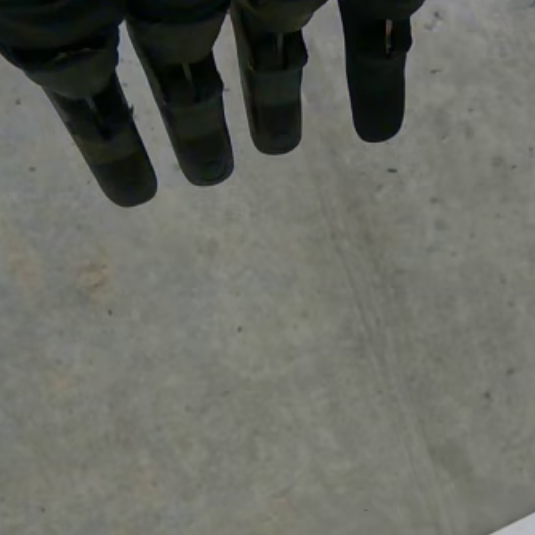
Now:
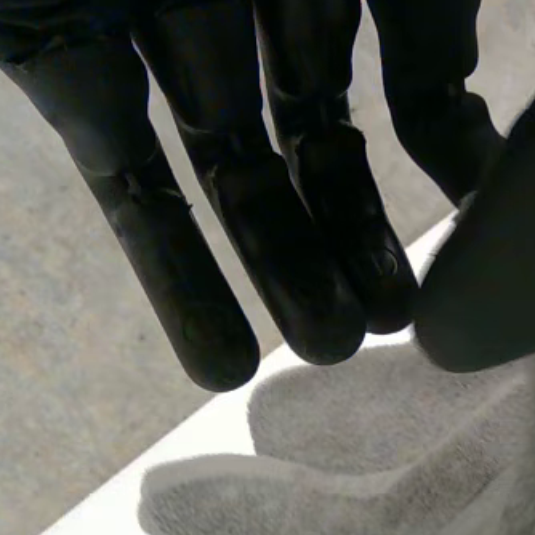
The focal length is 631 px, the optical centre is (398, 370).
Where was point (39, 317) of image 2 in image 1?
[160, 511]
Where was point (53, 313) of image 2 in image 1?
[175, 509]
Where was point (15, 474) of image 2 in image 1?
out of view
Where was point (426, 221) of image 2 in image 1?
out of view
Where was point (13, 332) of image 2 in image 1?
[132, 519]
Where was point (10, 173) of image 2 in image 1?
[183, 372]
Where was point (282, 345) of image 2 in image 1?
out of view
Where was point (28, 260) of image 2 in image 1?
[170, 454]
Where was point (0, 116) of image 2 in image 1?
[193, 321]
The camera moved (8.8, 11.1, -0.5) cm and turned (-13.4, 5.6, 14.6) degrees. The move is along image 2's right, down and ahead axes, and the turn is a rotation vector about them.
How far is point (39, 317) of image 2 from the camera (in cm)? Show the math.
In image 1: (160, 511)
Lens distortion: small
Corrected for the turn = (160, 511) rotated by (13.4, -5.6, -14.6) degrees = (123, 428)
Shift in y = 428 - 317 = 111 px
Pixels from centre = 428 - 370 = 58 px
Depth = (focal length × move down - pixels from centre × move ahead) / shift = (631 × 11.1 - 58 × (-0.5)) / 111 = (7004.1 - (-29)) / 111 = 7033.1 / 111 = 63.4 cm
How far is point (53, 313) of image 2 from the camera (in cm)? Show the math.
In image 1: (175, 509)
Lens distortion: small
Corrected for the turn = (175, 509) rotated by (13.4, -5.6, -14.6) degrees = (137, 422)
Shift in y = 422 - 313 = 109 px
Pixels from centre = 422 - 370 = 52 px
Depth = (focal length × move down - pixels from centre × move ahead) / shift = (631 × 11.1 - 52 × (-0.5)) / 109 = (7004.1 - (-26)) / 109 = 7030.1 / 109 = 64.5 cm
